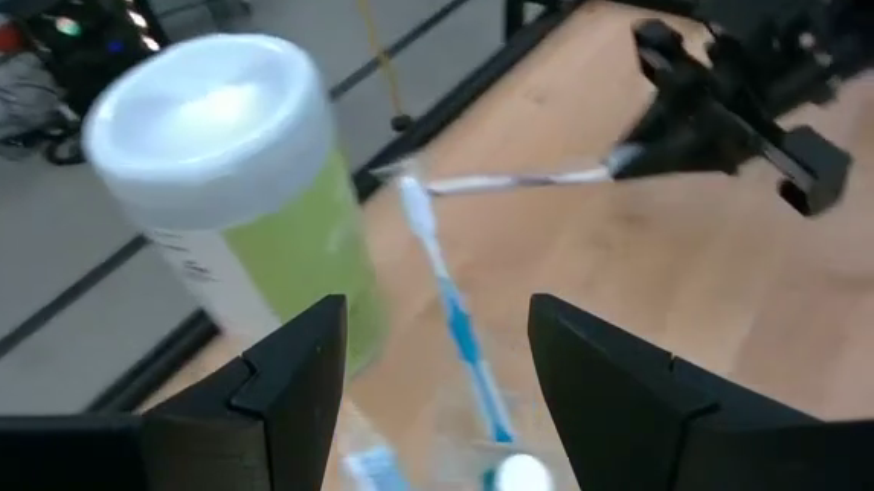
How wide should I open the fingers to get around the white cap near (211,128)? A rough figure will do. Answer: 97 mm
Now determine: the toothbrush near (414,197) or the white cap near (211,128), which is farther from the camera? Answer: The toothbrush
